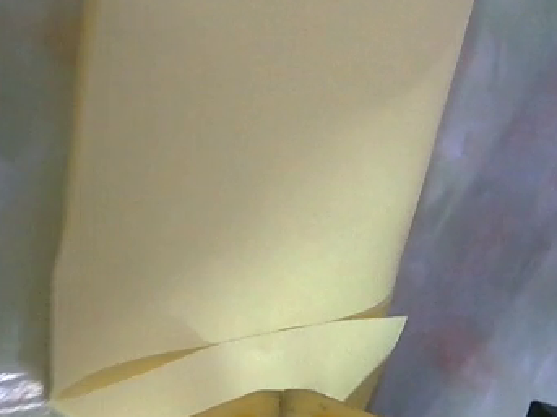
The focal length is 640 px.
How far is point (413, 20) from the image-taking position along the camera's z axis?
0.494ft

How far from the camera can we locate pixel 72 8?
9.0 cm

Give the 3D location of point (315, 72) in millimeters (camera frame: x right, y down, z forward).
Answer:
(8, -28, 132)

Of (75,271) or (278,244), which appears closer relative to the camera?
(75,271)

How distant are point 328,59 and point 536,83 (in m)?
0.117

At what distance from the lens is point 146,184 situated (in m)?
0.108

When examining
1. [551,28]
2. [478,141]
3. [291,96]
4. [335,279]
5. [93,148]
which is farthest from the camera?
[551,28]

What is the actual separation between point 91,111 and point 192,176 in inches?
0.95

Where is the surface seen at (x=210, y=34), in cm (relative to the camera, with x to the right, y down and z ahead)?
(-1.2, -3.0, 11.0)

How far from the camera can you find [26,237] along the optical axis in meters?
0.095

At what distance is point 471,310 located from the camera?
226mm

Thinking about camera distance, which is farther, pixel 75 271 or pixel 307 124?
pixel 307 124

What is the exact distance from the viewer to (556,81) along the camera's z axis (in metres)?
0.233

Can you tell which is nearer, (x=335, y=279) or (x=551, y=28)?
(x=335, y=279)

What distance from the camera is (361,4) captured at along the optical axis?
135mm

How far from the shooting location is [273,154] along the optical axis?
0.423ft

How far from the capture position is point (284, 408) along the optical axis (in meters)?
0.084

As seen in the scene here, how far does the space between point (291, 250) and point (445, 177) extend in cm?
6.8

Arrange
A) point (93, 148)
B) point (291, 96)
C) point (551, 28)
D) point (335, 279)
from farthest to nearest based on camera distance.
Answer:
point (551, 28) > point (335, 279) > point (291, 96) > point (93, 148)

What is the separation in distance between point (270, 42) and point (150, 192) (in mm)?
37

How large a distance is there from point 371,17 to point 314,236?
0.165ft

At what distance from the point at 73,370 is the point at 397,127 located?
0.093 metres

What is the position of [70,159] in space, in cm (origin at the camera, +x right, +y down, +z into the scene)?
(-3.2, -0.7, 9.7)
